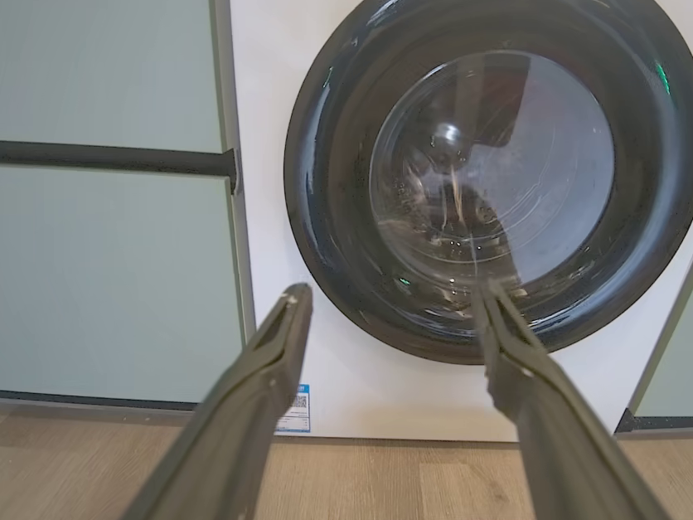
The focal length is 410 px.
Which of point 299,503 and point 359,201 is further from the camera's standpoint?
point 299,503

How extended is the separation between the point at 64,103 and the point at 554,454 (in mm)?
589

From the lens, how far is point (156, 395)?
0.710 meters

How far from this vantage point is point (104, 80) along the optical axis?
47.0 cm

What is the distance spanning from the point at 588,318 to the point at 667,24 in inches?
14.05

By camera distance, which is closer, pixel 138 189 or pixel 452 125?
pixel 452 125

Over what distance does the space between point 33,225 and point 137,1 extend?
12.81 inches

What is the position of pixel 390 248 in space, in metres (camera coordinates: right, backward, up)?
(0.058, -0.532, 0.015)

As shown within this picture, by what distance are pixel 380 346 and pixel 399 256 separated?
14.6 cm

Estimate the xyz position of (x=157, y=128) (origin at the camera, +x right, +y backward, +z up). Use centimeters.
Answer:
(-21.5, -49.0, 15.1)

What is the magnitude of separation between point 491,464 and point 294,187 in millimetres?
570

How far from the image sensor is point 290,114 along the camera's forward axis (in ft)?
1.501

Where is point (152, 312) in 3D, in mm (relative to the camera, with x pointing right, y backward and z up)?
(-276, -624, -74)

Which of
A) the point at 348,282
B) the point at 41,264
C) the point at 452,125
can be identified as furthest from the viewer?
the point at 41,264

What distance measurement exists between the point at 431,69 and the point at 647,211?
1.030 feet

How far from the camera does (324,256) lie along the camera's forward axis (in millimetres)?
511

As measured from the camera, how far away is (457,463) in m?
0.685

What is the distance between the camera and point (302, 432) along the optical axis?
70.6 centimetres

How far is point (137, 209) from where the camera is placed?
21.41 inches

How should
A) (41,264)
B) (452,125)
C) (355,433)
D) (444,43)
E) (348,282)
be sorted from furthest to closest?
(355,433)
(41,264)
(348,282)
(452,125)
(444,43)

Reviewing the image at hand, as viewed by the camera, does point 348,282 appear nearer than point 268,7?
No

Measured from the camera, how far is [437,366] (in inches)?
23.89

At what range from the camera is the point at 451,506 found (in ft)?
2.041
